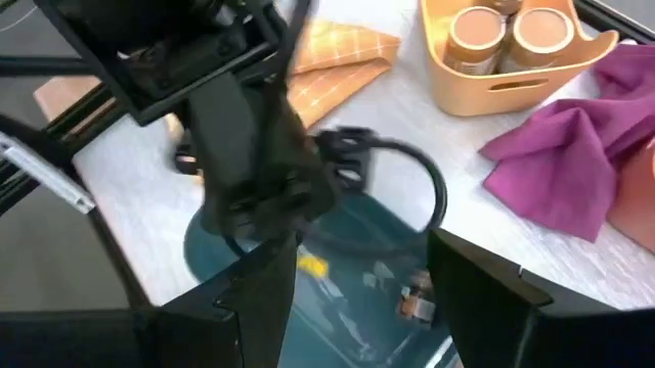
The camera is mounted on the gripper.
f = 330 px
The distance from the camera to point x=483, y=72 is 39.7 centimetres.
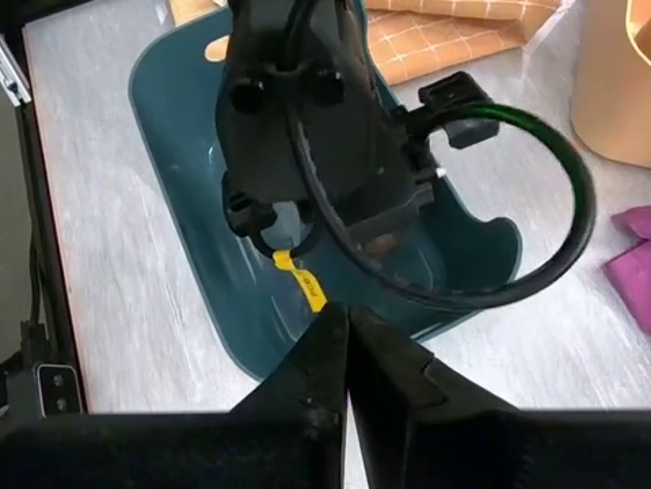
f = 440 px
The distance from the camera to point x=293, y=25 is 13.9 centimetres.
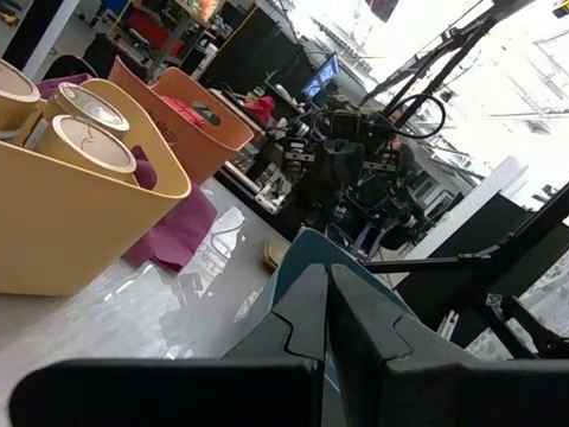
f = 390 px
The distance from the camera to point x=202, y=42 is 501.5 centimetres.
